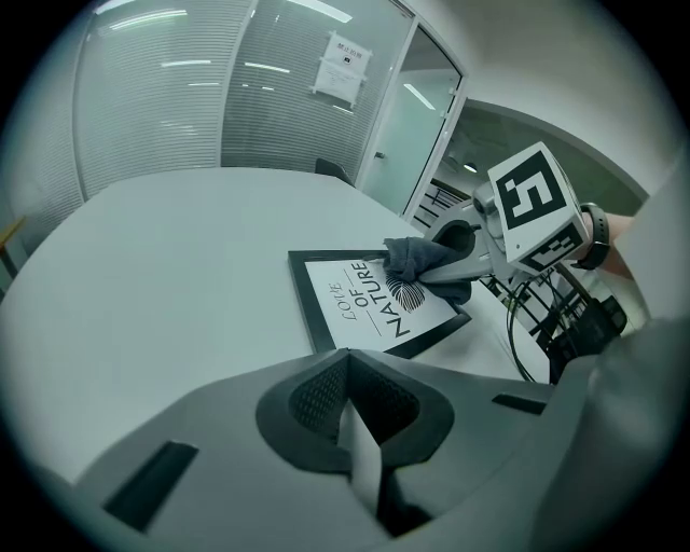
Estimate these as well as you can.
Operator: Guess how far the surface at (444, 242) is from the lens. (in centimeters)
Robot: 19.9 centimeters.
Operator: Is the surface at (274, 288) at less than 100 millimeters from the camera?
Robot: No.
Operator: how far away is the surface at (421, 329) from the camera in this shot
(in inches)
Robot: 6.0 inches.
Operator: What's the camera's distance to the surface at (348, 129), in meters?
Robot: 1.091 meters.
